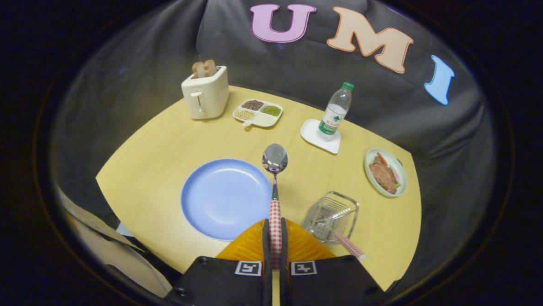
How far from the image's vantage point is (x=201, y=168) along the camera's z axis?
1.090 ft

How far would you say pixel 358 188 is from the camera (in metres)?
0.368

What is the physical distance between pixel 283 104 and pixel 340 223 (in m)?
0.532

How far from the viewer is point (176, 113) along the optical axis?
50.9 centimetres

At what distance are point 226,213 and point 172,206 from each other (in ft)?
0.477

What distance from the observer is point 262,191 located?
327 millimetres

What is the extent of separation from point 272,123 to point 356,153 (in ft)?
1.002

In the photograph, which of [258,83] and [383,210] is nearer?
[383,210]

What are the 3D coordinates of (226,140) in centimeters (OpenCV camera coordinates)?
(-13.6, -4.4, 43.8)

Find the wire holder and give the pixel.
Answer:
(333,216)

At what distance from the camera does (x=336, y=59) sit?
0.440 m

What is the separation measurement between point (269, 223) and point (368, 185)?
38.6cm

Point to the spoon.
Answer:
(274, 183)

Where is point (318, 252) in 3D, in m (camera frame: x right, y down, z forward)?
(0.030, 0.074, 0.074)

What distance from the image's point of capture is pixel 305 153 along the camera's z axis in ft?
1.417

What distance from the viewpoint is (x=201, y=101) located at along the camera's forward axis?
1.369ft

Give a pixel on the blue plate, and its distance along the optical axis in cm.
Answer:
(225, 197), 31.2 cm

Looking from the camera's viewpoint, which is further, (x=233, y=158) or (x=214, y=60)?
(x=214, y=60)

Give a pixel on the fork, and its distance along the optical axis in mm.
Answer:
(342,236), 189 mm

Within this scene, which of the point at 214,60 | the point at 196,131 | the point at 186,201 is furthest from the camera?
the point at 214,60

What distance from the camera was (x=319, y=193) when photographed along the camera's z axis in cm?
35.1
